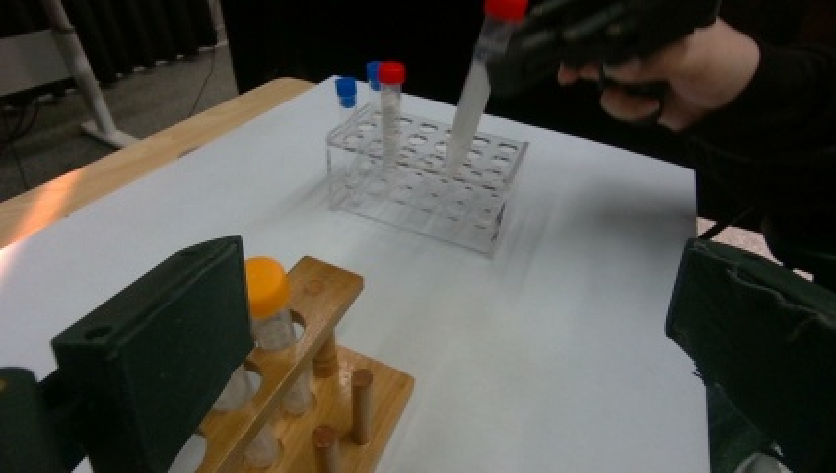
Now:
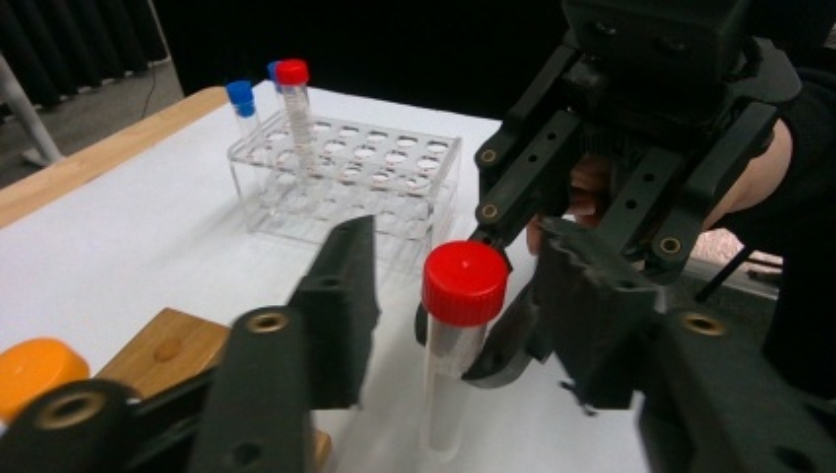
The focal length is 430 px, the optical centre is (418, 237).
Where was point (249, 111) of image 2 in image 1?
[351, 103]
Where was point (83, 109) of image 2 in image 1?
[137, 87]
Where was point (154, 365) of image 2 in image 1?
[306, 297]
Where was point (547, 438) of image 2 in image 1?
[594, 402]
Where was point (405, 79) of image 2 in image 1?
[452, 83]
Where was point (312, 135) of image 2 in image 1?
[398, 128]
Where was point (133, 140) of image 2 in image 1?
[217, 120]
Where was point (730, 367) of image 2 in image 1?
on the gripper
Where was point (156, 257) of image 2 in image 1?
[252, 223]
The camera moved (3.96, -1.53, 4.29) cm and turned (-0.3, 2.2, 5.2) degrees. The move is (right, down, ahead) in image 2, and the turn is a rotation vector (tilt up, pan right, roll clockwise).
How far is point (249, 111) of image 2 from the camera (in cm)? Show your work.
Same point in image 1: (351, 103)
Lens distortion: small
Corrected for the turn = (351, 103) rotated by (0.3, -2.2, -5.2) degrees = (322, 107)
Parallax in x = 322 - 249 = 73 px
Pixels from centre = 322 - 418 = -96 px
Depth = (focal length * move right - pixels from centre * move ahead) / parallax = (430 * 3.96 - (-96) * 4.29) / 73 = (1702.8 - (-411.84)) / 73 = 2114.64 / 73 = 29.0 cm
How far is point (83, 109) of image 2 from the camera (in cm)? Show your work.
Same point in image 1: (137, 87)
Lens distortion: small
Corrected for the turn = (137, 87) rotated by (0.3, -2.2, -5.2) degrees = (99, 108)
Parallax in x = 99 - 83 = 16 px
Pixels from centre = 99 - 418 = -319 px
Depth = (focal length * move right - pixels from centre * move ahead) / parallax = (430 * 3.96 - (-319) * 4.29) / 16 = (1702.8 - (-1368.51)) / 16 = 3071.31 / 16 = 192.0 cm
